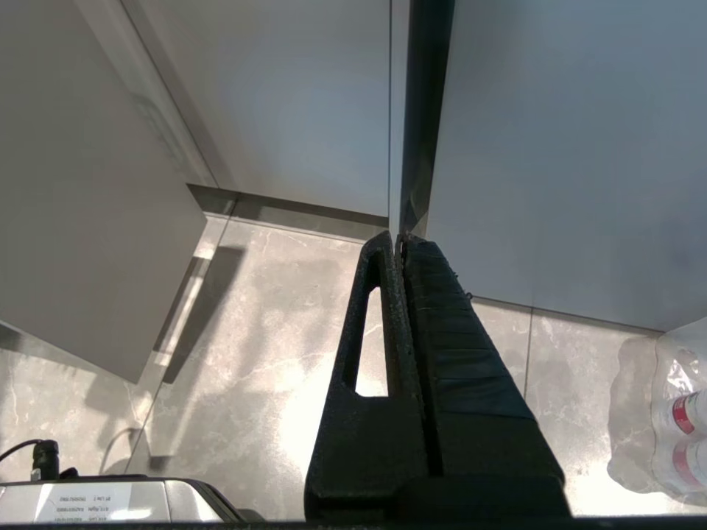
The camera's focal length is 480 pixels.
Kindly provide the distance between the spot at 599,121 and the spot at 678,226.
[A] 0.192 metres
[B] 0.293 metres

A

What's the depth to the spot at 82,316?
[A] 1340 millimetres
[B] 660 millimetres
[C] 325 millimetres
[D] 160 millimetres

B

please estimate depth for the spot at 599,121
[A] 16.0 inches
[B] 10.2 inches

A

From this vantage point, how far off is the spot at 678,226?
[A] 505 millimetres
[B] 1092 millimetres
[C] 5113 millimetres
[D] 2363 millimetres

A

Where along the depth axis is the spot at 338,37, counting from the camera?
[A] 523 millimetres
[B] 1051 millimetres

A

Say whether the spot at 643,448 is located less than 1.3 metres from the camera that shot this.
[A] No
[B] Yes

B

